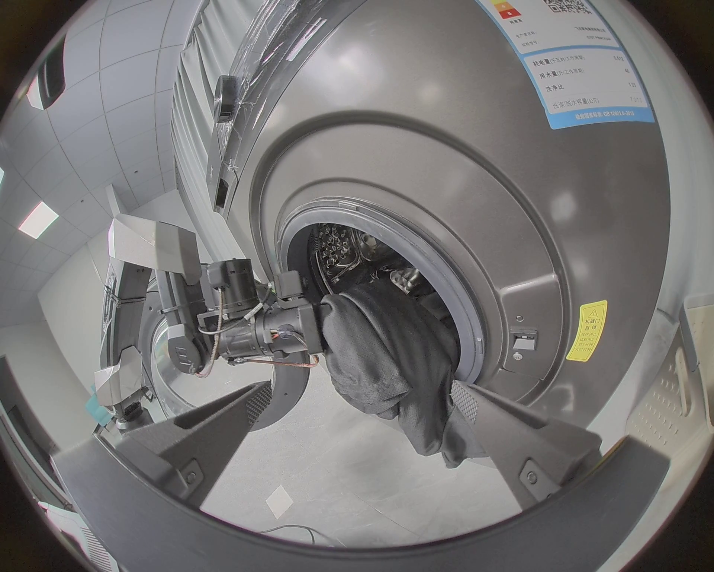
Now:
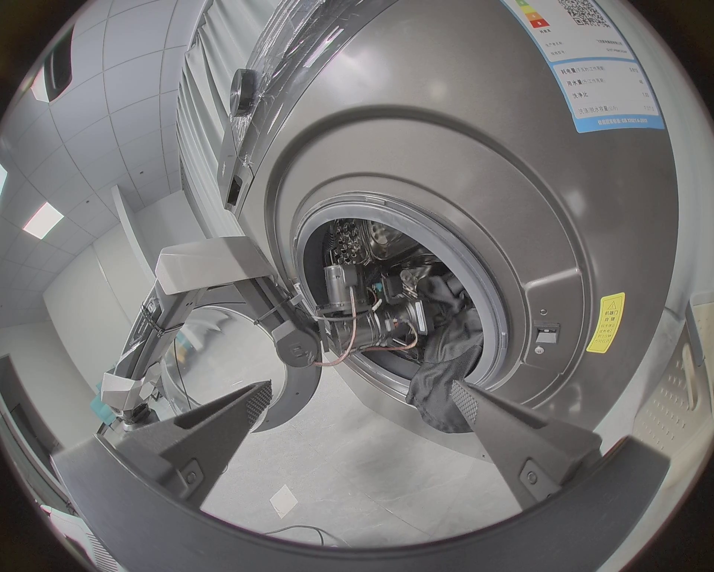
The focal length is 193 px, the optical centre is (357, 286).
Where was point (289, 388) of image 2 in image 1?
[277, 389]
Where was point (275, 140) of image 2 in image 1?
[256, 144]
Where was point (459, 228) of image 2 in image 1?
[431, 233]
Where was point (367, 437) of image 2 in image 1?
[356, 437]
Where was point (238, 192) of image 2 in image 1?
[225, 195]
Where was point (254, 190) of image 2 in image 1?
[239, 194]
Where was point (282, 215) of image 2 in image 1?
[267, 218]
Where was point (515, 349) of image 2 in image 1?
[492, 355]
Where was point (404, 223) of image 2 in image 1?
[375, 229]
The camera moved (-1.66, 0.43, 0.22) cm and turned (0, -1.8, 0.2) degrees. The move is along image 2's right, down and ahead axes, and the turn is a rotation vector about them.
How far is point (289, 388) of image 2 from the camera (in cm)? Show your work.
Match in image 1: (277, 389)
Lens distortion: too large to triangulate
Depth: about 41.1 cm
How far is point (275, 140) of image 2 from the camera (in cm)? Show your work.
Match in image 1: (256, 144)
Lens distortion: too large to triangulate
Depth: about 17.0 cm
